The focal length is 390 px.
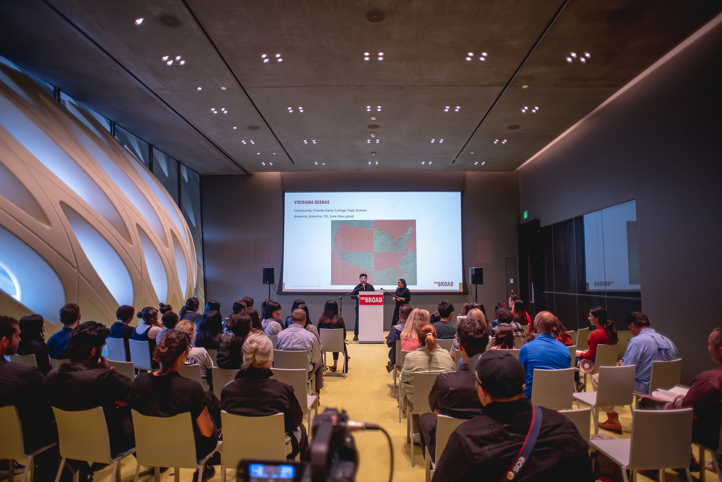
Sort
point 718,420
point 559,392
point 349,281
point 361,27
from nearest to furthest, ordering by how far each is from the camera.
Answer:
point 718,420
point 559,392
point 361,27
point 349,281

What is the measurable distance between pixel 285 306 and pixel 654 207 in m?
8.47

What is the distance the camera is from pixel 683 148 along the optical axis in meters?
5.39

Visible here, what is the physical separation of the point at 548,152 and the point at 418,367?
821 cm

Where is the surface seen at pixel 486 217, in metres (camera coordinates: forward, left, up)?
(11.14, -3.57, 0.66)

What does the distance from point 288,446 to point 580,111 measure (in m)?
7.34

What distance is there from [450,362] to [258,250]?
8645mm

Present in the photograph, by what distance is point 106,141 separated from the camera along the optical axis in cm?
709

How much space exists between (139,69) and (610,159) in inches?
310

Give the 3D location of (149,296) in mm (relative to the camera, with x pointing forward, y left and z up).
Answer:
(6773, 3640, -959)

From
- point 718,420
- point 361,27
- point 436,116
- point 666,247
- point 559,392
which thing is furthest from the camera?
point 436,116

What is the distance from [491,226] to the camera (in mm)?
11125

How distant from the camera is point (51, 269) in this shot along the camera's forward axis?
16.7 feet

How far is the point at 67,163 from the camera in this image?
19.1ft

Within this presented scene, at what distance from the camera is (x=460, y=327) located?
2758 millimetres

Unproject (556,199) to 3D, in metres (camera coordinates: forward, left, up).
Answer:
(9.10, -4.53, 0.95)

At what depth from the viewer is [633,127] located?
21.1 feet

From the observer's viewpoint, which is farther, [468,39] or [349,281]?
[349,281]

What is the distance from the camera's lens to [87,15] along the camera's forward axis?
450cm

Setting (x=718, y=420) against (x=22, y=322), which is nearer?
(x=718, y=420)

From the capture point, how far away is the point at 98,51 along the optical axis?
5191 mm

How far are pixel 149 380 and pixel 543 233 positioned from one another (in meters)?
9.66

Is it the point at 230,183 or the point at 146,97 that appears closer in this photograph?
the point at 146,97
